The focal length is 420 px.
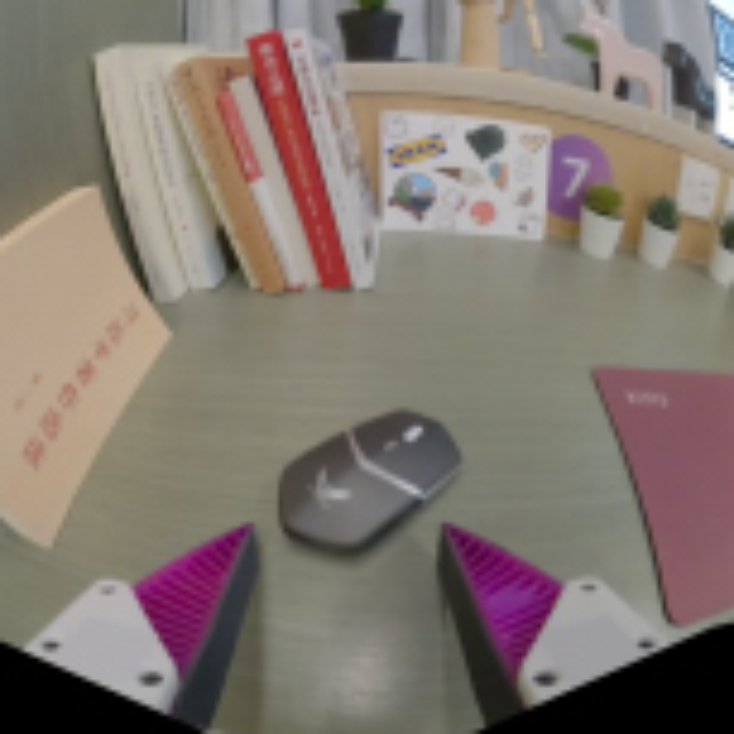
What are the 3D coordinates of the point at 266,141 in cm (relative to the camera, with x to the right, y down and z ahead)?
(-8.0, -18.5, 30.2)

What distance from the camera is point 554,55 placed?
0.62 meters

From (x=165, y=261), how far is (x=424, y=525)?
32.7 centimetres

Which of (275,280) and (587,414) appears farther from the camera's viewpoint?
(275,280)

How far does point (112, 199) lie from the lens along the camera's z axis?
31.1 centimetres

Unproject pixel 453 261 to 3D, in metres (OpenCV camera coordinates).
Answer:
(0.095, -0.114, 0.440)

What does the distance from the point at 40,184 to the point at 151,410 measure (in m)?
0.20

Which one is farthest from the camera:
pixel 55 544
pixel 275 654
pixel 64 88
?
pixel 64 88

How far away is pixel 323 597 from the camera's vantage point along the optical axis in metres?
0.18

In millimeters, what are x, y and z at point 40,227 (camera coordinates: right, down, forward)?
(-212, -92, 201)

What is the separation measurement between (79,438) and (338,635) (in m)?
0.20

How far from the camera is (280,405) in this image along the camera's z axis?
27.9 centimetres

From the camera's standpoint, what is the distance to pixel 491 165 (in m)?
0.45

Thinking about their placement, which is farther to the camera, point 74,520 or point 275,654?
point 74,520

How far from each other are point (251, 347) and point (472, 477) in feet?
0.65

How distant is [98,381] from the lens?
0.25 m

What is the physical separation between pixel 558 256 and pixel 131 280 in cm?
45.9

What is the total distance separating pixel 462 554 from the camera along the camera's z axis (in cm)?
13.1

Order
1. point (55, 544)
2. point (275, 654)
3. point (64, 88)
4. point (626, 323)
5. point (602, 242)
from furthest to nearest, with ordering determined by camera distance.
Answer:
point (602, 242), point (626, 323), point (64, 88), point (55, 544), point (275, 654)

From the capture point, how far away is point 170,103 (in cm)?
27.8

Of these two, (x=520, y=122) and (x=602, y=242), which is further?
(x=602, y=242)

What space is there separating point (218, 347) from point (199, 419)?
8.0 centimetres

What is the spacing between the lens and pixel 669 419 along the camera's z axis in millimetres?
254
